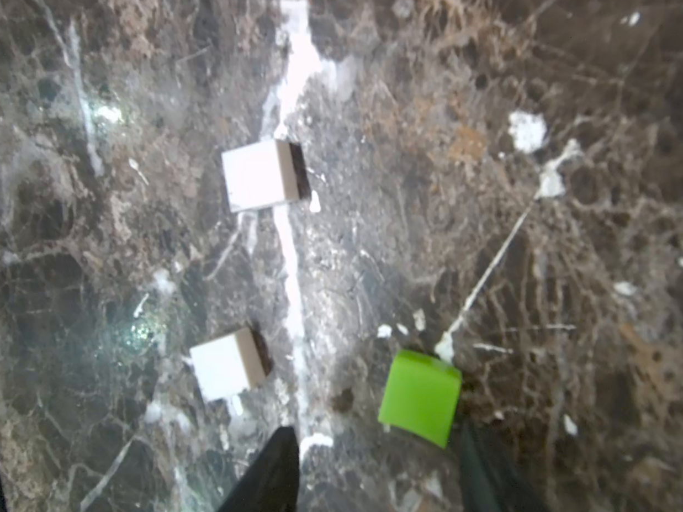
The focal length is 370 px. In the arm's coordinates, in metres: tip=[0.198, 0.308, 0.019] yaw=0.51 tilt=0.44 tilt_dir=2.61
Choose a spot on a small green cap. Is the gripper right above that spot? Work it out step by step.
Small green cap: pixel (421, 394)
Spot straight below the gripper: (392, 421)
Gap right in the image ≈ 0.009 m
Gap up in the image ≈ 0.012 m
Image right, in the arm's axes = (cos(yaw), sin(yaw)) = (cos(0.51), sin(0.51)) = (0.873, 0.488)
Image up, in the arm's axes = (-sin(yaw), cos(yaw)) = (-0.488, 0.873)
Move = gap right × image right + gap up × image up = 0.009 × (0.873, 0.488) + 0.012 × (-0.488, 0.873) = (0.002, 0.015) m
New position = tip + move = (0.198, 0.308) + (0.002, 0.015) = (0.200, 0.323) m
Length of the move = √(0.002² + 0.015²) = 0.015 m
Lined up (within 0.02 m)? 0.015 < 0.02, so yes
